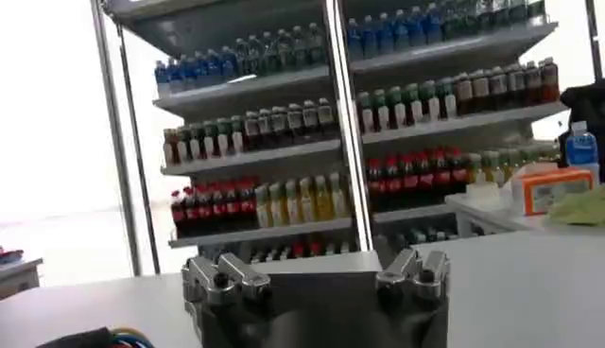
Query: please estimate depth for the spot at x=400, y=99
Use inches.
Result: 55.5
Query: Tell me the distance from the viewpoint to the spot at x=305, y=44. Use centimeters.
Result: 147.3
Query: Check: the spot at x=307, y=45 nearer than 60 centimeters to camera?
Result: No
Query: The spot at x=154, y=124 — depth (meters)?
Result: 2.149
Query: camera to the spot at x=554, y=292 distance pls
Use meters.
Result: 0.394
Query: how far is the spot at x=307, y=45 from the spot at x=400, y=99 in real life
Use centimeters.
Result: 50.1
